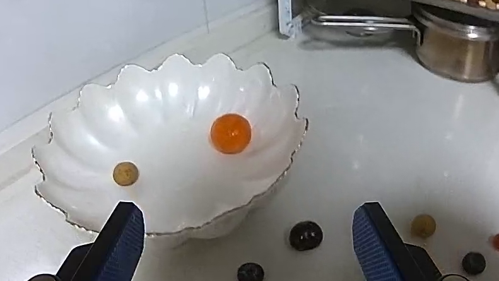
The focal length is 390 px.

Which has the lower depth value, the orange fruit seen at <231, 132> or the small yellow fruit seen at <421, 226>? The small yellow fruit, I think.
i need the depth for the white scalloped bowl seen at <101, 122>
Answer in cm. Looks like 45.2 cm.
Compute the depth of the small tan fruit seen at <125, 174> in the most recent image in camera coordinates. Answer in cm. Roughly 38.8 cm from the viewpoint.
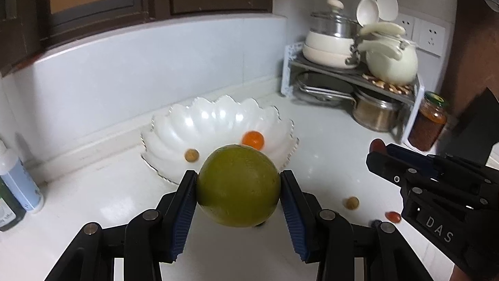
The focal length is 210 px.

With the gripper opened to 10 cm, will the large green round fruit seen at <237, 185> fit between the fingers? yes
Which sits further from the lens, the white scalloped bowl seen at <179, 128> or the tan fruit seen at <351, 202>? That would be the white scalloped bowl.
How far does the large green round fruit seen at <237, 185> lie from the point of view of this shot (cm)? It's about 9.7 cm away.
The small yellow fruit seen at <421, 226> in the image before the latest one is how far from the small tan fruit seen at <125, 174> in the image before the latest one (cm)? It's about 29.6 cm.
